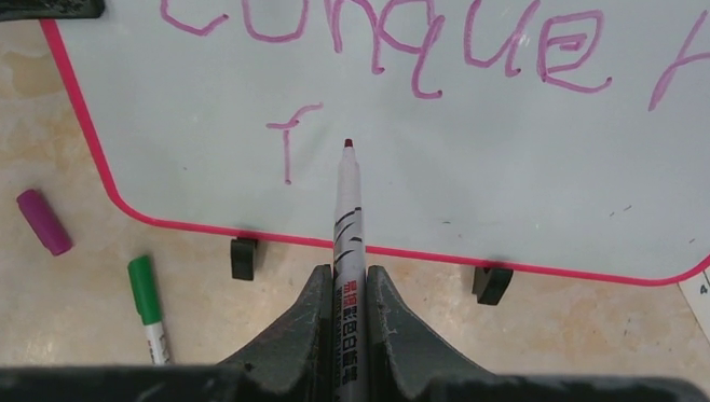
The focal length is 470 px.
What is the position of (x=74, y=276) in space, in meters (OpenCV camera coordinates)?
(-0.176, 0.047, 0.294)

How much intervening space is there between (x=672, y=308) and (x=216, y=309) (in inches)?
12.07

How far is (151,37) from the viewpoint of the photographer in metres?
0.183

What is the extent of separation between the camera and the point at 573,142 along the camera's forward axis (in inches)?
8.10

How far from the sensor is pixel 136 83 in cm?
19.9

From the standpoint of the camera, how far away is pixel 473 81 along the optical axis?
0.613 feet

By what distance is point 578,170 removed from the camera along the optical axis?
218 millimetres

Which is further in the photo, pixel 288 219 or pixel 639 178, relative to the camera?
pixel 288 219

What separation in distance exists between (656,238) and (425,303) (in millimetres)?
139

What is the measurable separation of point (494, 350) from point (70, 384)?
0.306 meters

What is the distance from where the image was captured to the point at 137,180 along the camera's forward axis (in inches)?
9.49

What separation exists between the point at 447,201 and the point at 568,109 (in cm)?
7.4

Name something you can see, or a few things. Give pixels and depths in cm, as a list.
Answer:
- whiteboard (515, 164): 21.8 cm
- marker (345, 207): 15.9 cm

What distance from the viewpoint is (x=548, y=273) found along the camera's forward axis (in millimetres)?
281

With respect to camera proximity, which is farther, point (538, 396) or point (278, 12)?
point (278, 12)

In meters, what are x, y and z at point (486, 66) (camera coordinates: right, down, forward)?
(0.051, -0.053, 0.182)

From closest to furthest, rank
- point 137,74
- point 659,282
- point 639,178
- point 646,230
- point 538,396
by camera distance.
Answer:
point 538,396 → point 137,74 → point 639,178 → point 646,230 → point 659,282

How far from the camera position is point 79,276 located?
0.964 feet
